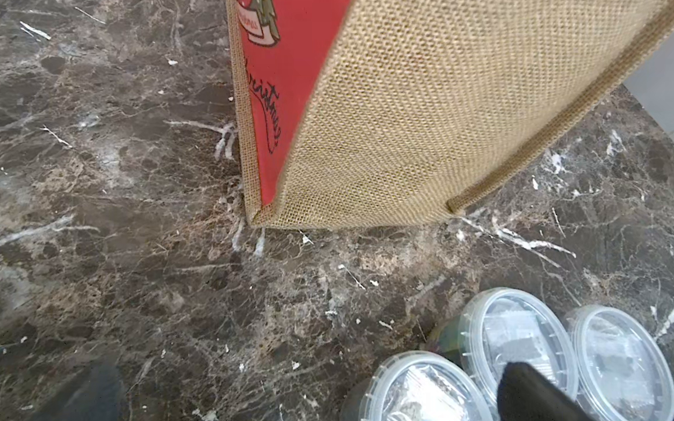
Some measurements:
1. How far are the surface at (492, 83) and the surface at (301, 375) from each other? Use a full sentence.
The segment joining the surface at (492, 83) and the surface at (301, 375) has a length of 19.3 centimetres.
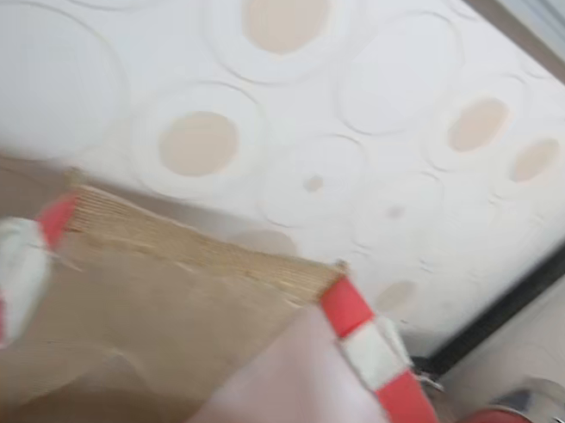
2. How far are the surface at (164, 236) and the surface at (480, 42) from each other? Use a full sentence.
The segment joining the surface at (164, 236) and the surface at (480, 42) has a length of 29.2 centimetres.
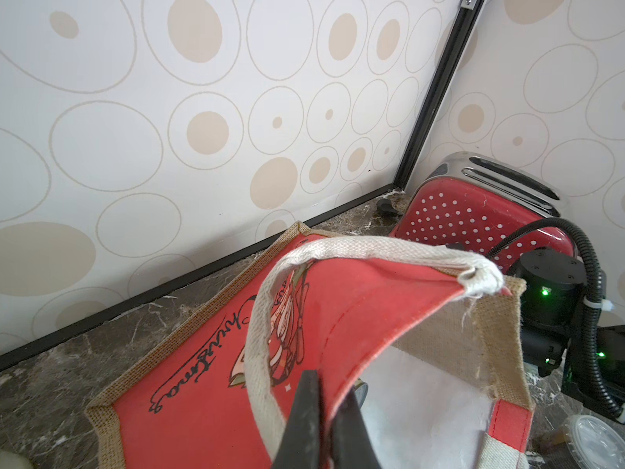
3. How far are the surface at (157, 117) and the surface at (142, 251) from each other? Use a full sentence.
The segment joining the surface at (157, 117) and the surface at (142, 251) has a length of 19.3 centimetres.
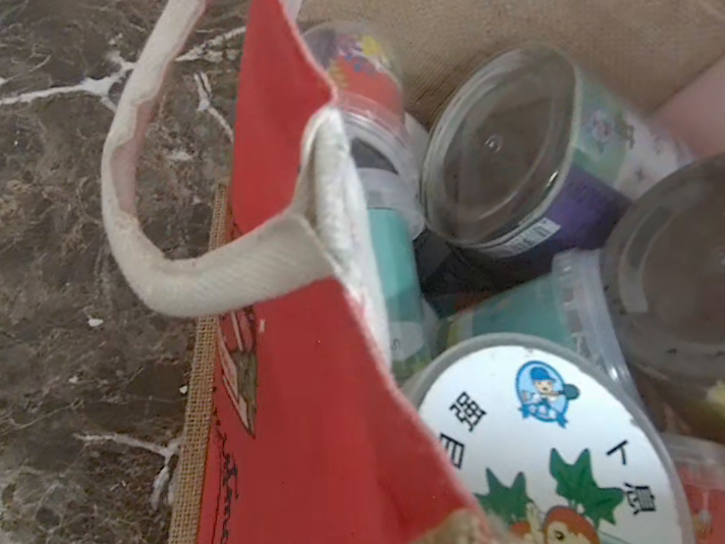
4. How far are the surface at (18, 500) and the surface at (668, 380) from each other? Use a full sentence.
The segment joining the surface at (18, 500) and the surface at (668, 380) has a length of 26.3 centimetres.
